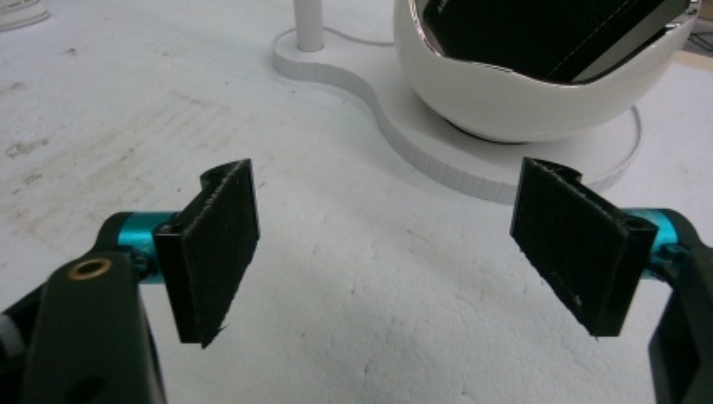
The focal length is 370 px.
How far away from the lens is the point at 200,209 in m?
0.079

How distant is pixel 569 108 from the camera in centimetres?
15.4

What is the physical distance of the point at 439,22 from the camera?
215 mm

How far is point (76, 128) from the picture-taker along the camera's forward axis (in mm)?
228

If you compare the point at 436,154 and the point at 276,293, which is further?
the point at 436,154

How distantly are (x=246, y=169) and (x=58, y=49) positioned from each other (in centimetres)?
29.7

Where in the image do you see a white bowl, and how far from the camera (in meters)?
(538,93), 0.150 meters

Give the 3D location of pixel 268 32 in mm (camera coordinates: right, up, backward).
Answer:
(-75, 145, -313)

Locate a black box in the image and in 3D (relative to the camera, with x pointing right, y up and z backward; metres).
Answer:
(538, 29), at (0.084, 0.079, -0.167)

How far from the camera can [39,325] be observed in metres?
0.055

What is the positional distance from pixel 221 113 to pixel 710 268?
0.796 feet

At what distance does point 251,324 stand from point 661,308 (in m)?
0.179

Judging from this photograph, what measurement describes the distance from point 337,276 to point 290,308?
0.082ft

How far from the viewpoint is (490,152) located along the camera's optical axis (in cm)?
20.4

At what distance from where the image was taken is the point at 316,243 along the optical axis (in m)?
0.179

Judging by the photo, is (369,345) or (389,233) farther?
(389,233)

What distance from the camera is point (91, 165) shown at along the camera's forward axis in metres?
0.208

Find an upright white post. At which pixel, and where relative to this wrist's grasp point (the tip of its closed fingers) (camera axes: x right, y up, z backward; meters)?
(310, 21), offset (-0.041, 0.132, -0.142)

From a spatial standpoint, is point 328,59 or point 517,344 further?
point 328,59

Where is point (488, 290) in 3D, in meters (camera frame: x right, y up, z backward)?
(0.060, -0.040, -0.165)
